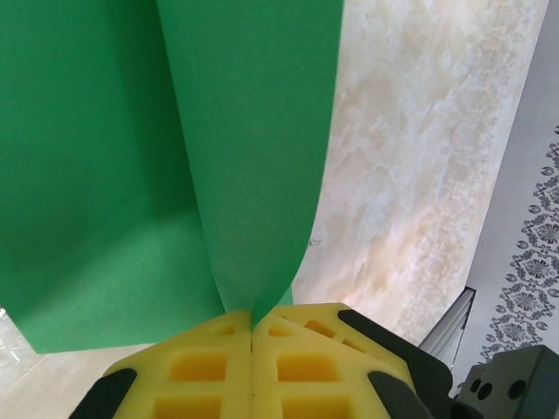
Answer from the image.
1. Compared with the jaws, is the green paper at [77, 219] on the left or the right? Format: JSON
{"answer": "left"}
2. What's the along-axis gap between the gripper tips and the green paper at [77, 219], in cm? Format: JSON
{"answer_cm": 1.3}
